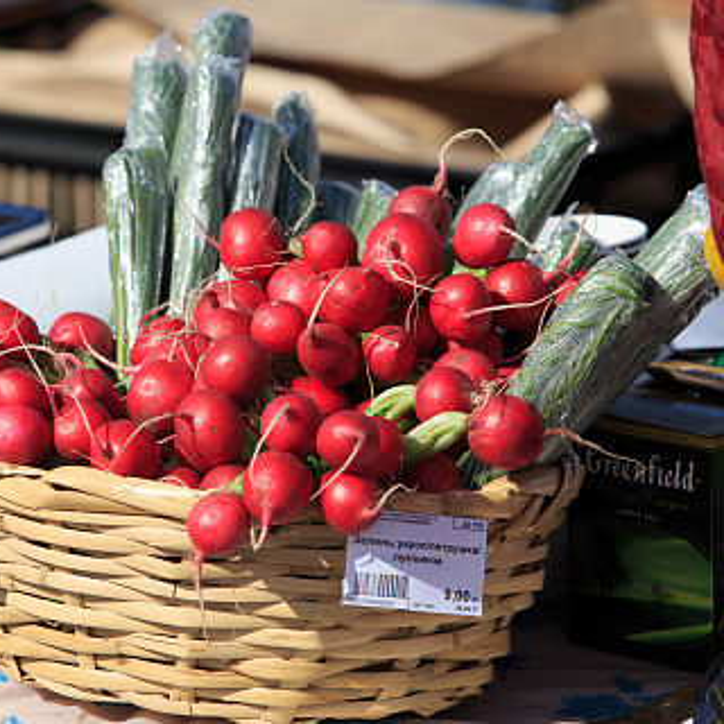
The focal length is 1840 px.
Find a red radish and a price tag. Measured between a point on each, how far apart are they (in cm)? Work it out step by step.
Red radish: pixel (216, 528), depth: about 72.8 cm
Price tag: pixel (417, 564), depth: about 75.5 cm
Gap across the image: about 8.5 cm
Depth gap = 75.5 - 72.8 = 2.7 cm
Straight-line distance = sqrt(gap across the image^2 + depth gap^2) = sqrt(8.5^2 + 2.7^2) = 8.9 cm
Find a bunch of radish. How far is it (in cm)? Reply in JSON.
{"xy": [268, 372], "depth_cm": 78.8}
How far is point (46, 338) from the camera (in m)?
0.87
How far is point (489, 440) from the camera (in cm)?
75.1
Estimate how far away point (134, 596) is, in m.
0.77
